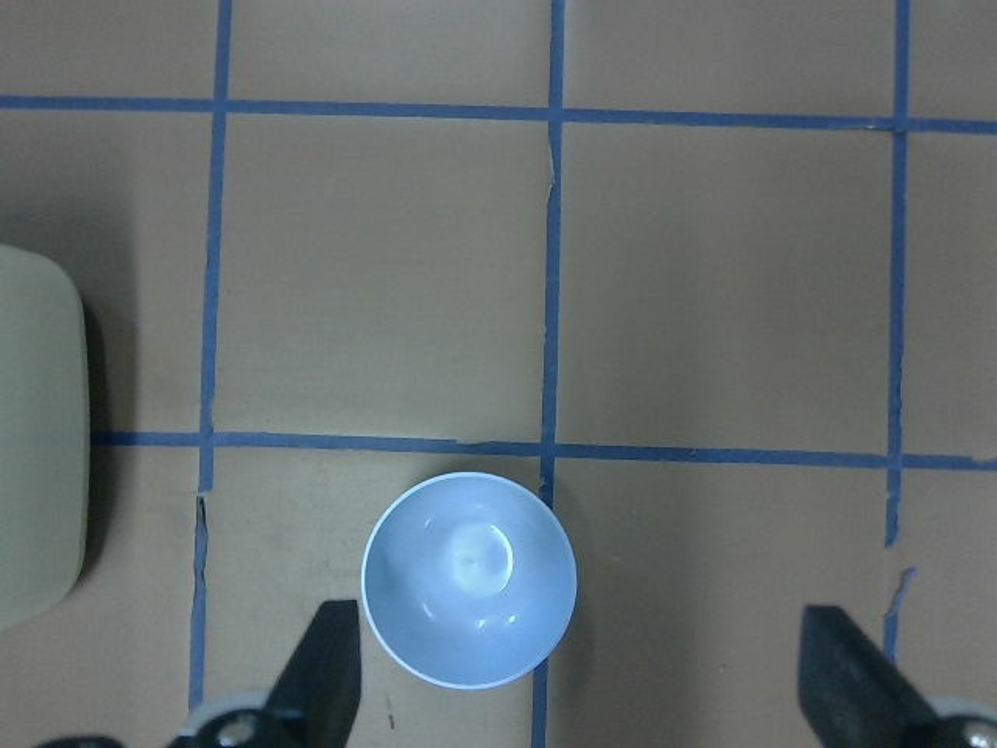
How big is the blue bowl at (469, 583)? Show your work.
Actual span: about 13.8 cm
Edge pixels: (468, 472), (468, 688)
Apparent span = 688 - 472 = 216 px
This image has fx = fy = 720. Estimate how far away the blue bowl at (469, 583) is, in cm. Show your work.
Depth = focal length * actual span / apparent span = 720 * 13.8 / 216 = 46.0 cm
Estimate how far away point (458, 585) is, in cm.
50.9
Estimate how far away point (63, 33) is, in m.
0.52
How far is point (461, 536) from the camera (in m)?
0.51
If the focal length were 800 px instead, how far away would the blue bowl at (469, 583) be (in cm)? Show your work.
Depth = focal length * actual span / apparent span = 800 * 13.8 / 216 = 51.1 cm
